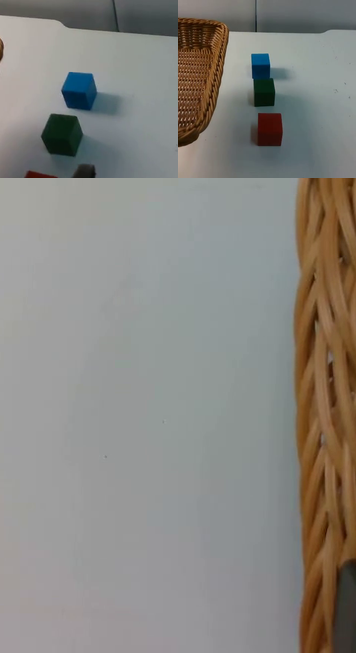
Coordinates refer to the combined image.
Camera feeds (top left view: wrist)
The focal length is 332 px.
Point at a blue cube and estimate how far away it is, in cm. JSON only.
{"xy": [78, 90], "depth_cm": 62.2}
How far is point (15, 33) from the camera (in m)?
0.871
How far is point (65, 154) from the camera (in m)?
0.580
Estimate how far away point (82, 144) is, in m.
0.595
